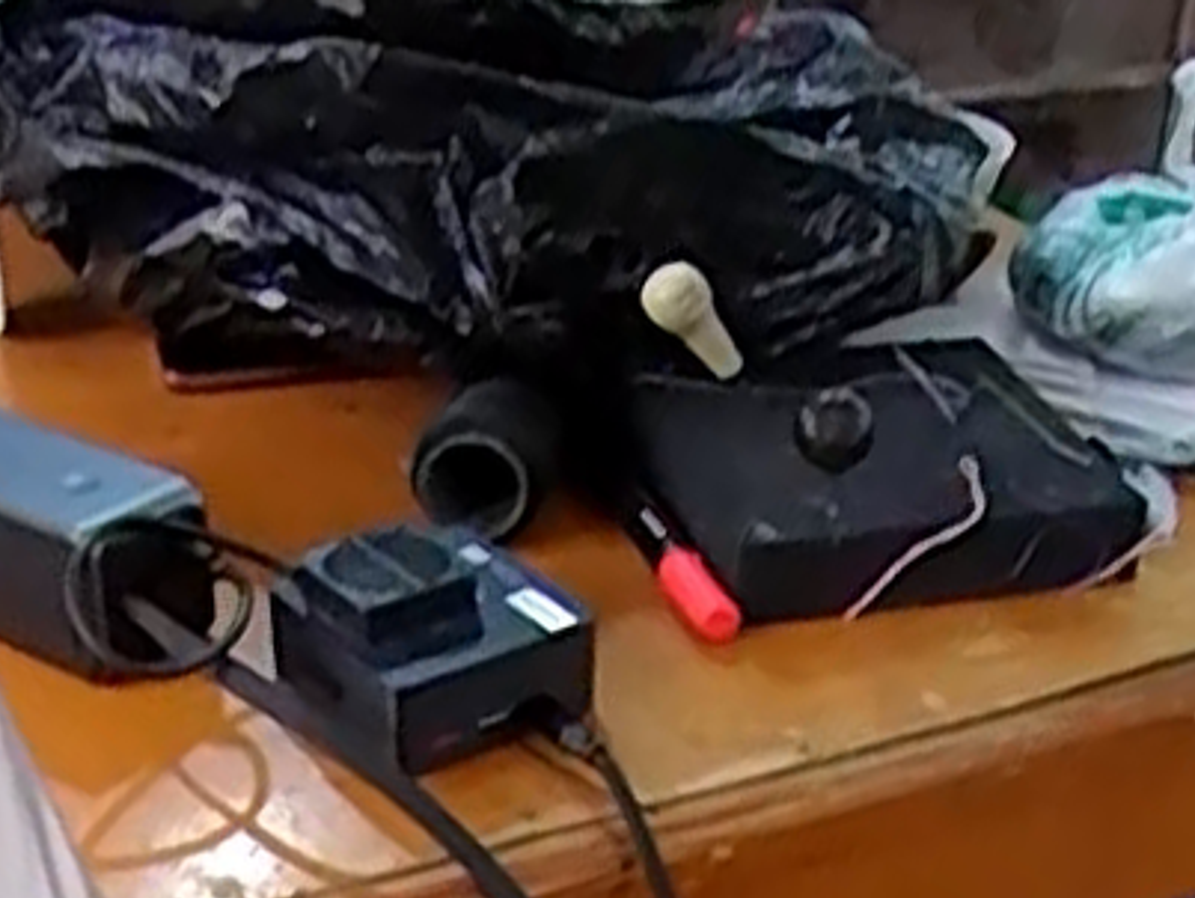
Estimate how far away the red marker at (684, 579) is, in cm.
66.2
